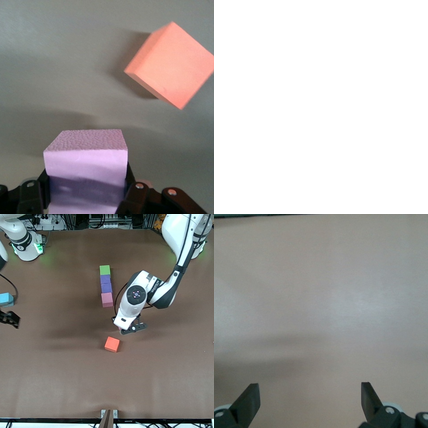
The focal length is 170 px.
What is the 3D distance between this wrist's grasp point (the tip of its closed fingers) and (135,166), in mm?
111

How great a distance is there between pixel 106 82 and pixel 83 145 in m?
0.12

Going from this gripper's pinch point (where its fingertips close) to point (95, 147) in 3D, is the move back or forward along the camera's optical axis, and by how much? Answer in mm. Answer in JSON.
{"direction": "back", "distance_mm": 40}

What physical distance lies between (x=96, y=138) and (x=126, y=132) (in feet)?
0.34

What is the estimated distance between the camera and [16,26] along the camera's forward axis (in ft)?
0.67

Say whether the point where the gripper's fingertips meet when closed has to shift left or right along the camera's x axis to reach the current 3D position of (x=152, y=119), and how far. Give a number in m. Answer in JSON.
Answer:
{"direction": "right", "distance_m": 0.080}

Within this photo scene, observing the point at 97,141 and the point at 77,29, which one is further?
the point at 77,29

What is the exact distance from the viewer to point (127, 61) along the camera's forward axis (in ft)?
0.73

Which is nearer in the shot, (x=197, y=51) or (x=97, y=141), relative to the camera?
(x=97, y=141)

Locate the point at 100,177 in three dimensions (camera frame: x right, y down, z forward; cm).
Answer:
(-0.4, 5.0, 12.2)

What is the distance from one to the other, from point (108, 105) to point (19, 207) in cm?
16.4

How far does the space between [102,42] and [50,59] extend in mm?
69

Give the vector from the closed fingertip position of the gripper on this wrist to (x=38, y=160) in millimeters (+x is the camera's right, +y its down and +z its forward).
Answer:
(-82, 12, 78)

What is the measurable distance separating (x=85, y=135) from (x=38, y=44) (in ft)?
0.43

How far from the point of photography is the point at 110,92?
22.9 centimetres

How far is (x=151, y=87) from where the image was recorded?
17.2 cm

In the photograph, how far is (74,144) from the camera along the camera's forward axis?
0.428 ft

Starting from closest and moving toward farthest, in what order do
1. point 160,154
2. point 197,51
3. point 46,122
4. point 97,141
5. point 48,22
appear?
point 97,141, point 197,51, point 48,22, point 46,122, point 160,154

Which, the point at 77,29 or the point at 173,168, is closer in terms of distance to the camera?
the point at 77,29

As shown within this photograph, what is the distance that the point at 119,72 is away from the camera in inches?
8.83

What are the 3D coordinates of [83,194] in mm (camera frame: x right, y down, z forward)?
(-17, 64, 124)

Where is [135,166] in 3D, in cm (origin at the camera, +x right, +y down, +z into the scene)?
(4.1, 8.8, 25.4)

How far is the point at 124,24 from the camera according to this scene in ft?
0.70

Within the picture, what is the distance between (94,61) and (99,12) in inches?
2.27

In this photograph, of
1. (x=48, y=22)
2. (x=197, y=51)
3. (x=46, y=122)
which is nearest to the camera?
(x=197, y=51)

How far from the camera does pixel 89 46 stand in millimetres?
215

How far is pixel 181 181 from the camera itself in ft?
0.87
